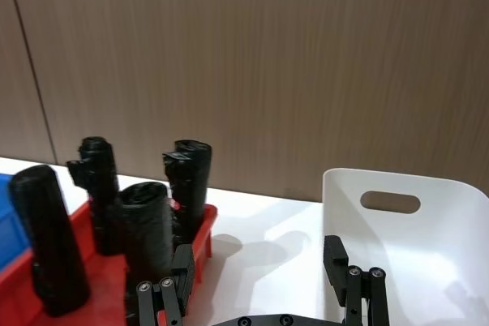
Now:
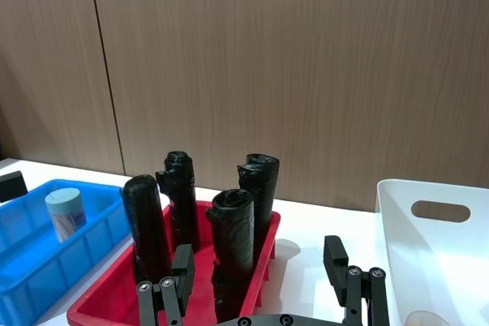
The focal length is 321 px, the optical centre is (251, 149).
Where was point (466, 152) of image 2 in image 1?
[418, 140]
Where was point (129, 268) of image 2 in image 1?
[26, 278]
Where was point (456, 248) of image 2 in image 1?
[405, 241]
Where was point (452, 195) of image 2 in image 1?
[402, 185]
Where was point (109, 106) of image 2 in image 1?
[32, 85]
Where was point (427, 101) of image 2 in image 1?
[380, 84]
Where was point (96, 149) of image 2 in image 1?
[20, 134]
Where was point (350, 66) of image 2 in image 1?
[299, 43]
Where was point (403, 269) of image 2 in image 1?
hidden
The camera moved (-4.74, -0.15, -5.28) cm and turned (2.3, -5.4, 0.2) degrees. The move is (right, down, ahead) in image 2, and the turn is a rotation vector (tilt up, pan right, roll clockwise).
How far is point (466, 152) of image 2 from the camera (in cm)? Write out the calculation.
Match in image 1: (418, 140)
Lens distortion: small
With the camera's turn undone = (418, 140) rotated by (-2.3, 5.4, -0.2) degrees = (458, 152)
Disparity in x = 458 - 466 = -8 px, too small to triangulate
Estimated depth ~ 51.5 cm
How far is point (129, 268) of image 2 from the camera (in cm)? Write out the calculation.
Match in image 1: (26, 278)
Lens distortion: small
With the camera's turn undone = (26, 278) rotated by (-2.3, 5.4, -0.2) degrees = (66, 286)
Disparity in x = 66 - 129 = -63 px
Pixels from centre = 66 - 251 = -185 px
Depth = (focal length * move right - pixels from centre * move ahead) / disparity = (321 * (-4.74) - (-185) * (-5.28)) / (-63) = (-1521.54 - 976.8) / (-63) = -2498.34 / (-63) = 39.7 cm
